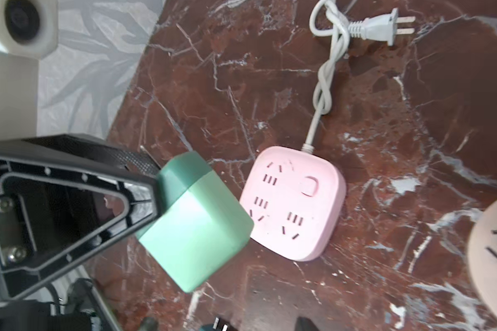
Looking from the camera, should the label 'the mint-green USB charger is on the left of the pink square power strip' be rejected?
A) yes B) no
B
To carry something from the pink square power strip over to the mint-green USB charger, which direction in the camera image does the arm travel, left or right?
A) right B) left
B
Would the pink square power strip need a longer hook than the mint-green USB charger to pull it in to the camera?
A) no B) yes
B
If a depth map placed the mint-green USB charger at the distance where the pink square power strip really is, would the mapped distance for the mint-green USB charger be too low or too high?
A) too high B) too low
A
